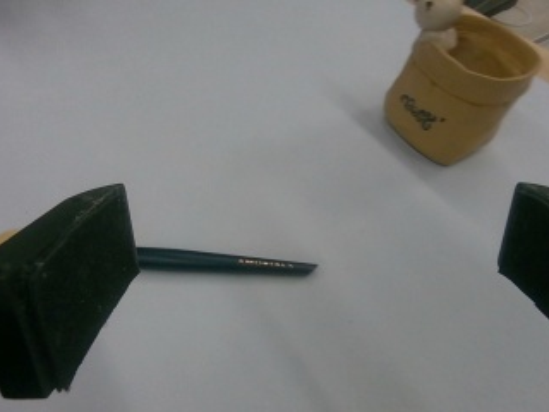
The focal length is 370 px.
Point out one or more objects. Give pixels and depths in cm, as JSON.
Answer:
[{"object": "cup", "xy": [455, 95], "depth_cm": 23.0}, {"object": "brush", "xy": [229, 260], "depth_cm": 21.3}]

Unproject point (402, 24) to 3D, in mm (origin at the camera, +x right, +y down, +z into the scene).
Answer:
(136, -193, 390)

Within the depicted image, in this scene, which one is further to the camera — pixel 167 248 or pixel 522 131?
pixel 522 131

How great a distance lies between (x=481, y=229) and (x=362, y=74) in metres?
0.175

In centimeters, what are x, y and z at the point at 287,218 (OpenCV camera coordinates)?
(0.8, 0.8, 23.8)

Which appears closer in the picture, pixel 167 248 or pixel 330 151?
pixel 167 248

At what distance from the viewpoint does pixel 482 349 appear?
19.0 cm

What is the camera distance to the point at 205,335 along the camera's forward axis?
0.636 feet

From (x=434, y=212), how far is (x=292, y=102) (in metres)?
0.143

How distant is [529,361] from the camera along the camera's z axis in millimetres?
186

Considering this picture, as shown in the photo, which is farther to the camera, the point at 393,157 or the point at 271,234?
the point at 393,157

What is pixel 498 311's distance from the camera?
202 millimetres

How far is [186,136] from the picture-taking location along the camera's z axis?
0.916ft

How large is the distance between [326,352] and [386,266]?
63 millimetres

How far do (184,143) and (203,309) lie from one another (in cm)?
12.8

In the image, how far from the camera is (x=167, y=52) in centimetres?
34.4

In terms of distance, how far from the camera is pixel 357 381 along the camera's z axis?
0.181 m

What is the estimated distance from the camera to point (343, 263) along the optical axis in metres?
0.220
